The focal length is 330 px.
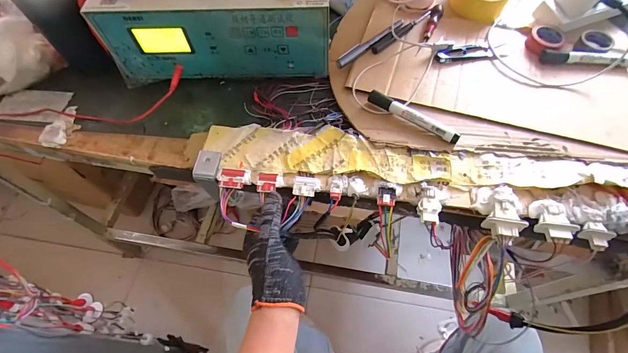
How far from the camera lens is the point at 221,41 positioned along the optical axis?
459 millimetres

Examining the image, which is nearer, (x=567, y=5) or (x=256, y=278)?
(x=256, y=278)

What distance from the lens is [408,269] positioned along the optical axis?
1172 millimetres

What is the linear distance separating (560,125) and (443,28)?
0.773ft

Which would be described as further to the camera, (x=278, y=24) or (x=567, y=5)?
(x=567, y=5)

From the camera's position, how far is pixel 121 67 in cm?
48.7

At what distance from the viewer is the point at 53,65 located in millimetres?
539

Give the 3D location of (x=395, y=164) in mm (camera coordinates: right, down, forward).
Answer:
(104, -16, 425)

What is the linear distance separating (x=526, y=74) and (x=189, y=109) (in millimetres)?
506

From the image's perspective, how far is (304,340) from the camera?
821 millimetres

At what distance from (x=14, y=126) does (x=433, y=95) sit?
0.634 meters

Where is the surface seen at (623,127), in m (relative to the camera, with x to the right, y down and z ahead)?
(0.408, -0.065, 0.435)

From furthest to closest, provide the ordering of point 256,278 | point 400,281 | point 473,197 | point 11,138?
point 400,281 > point 11,138 > point 473,197 > point 256,278

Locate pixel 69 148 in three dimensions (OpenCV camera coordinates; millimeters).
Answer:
(-360, -42, 487)

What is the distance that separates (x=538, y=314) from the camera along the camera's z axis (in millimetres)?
1050

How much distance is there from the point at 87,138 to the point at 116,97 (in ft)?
0.270

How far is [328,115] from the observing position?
1.577 ft

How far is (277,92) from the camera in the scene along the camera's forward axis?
0.514 meters

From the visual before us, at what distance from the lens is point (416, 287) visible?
876 millimetres

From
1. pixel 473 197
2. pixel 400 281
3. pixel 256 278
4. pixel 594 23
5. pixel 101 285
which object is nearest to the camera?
pixel 256 278

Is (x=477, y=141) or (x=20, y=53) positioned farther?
(x=20, y=53)

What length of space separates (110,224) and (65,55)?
0.646 m

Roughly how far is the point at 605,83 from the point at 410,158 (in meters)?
0.304
